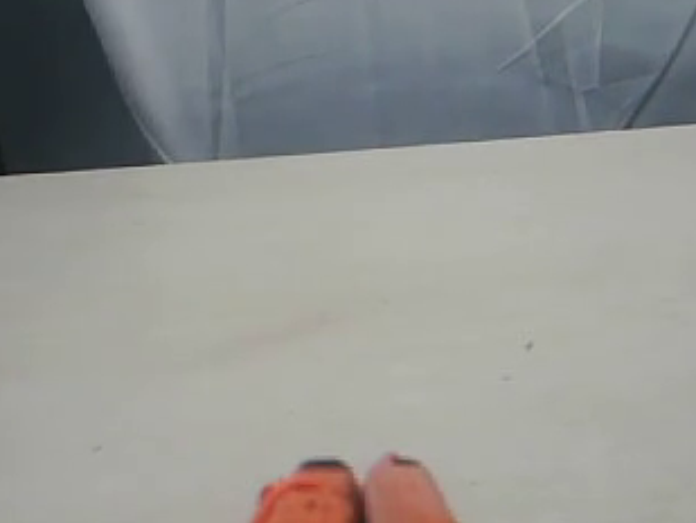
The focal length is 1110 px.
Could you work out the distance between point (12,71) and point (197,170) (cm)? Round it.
About 47 centimetres
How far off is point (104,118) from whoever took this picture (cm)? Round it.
About 107 centimetres
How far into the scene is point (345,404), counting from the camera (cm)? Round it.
About 46 centimetres
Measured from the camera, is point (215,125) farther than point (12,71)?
No
